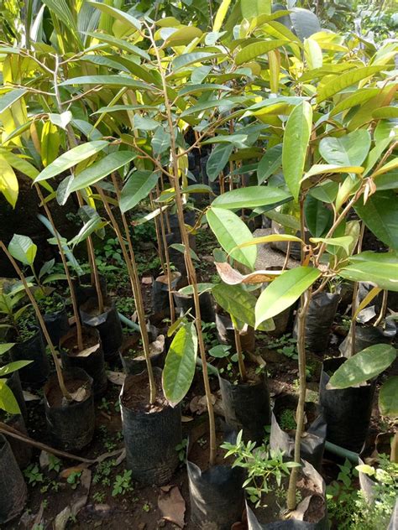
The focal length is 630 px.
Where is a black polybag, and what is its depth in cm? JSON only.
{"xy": [150, 437], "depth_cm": 132.4}
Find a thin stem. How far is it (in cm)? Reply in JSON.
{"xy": [187, 252], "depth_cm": 99.9}
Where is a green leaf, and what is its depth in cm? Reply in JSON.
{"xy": [296, 146], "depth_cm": 80.5}
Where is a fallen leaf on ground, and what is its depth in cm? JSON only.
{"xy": [172, 506], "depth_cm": 132.7}
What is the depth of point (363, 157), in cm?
80.6
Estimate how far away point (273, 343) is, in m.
1.78
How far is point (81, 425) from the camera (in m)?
1.45
